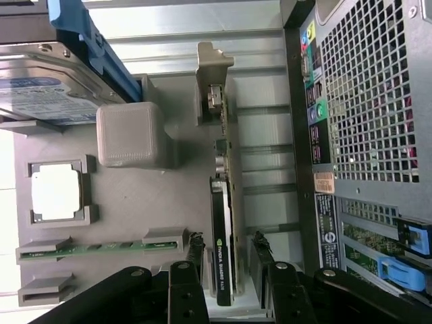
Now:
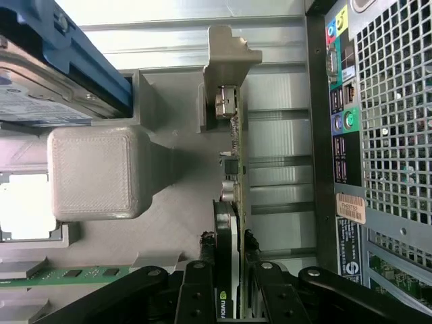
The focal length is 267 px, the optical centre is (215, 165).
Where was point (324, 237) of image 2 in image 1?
[306, 211]
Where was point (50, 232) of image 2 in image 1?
[74, 212]
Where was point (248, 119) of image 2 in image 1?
[237, 114]
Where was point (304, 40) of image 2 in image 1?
[283, 48]
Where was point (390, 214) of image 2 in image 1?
[350, 180]
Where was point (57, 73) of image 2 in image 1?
[95, 75]
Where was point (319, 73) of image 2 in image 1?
[296, 75]
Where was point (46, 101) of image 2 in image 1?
[79, 99]
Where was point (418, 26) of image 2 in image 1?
[357, 35]
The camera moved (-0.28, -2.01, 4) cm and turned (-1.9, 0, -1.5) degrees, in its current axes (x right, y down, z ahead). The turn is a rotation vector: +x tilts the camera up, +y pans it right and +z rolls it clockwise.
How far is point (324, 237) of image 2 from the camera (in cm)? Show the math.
Same point in image 1: (306, 211)
Lens distortion: small
With the camera's turn undone = (306, 211) rotated by (1.9, 0, 1.5) degrees = (304, 204)
Shift in y = 204 − 237 = -33 px
Pixels from centre = 204 − 165 = 39 px
Depth = (focal length × move down − pixels from centre × move ahead) / shift = (267 × (-2.01) − 39 × 4) / (-33) = (-536.67 − 156) / (-33) = -692.67 / (-33) = 21.0 cm
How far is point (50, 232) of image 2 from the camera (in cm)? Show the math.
Same point in image 1: (74, 212)
Lens distortion: small
With the camera's turn undone = (74, 212) rotated by (1.9, 0, 1.5) degrees = (74, 199)
Shift in y = 199 − 232 = -33 px
Pixels from centre = 199 − 165 = 34 px
Depth = (focal length × move down − pixels from centre × move ahead) / shift = (267 × (-2.01) − 34 × 4) / (-33) = (-536.67 − 136) / (-33) = -672.67 / (-33) = 20.4 cm
